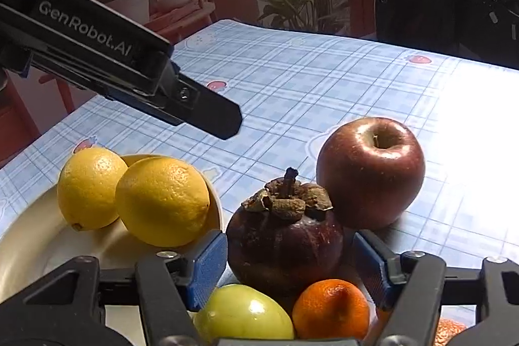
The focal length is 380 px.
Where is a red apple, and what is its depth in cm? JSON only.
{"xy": [370, 173], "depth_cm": 19.2}
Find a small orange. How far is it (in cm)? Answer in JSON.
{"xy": [331, 307], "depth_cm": 14.9}
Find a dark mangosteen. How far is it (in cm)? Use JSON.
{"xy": [285, 240], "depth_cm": 17.2}
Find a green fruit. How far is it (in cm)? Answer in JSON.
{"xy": [242, 313], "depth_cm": 14.3}
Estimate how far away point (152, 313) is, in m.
0.067
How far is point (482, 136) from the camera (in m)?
0.268
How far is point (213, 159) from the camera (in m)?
0.305
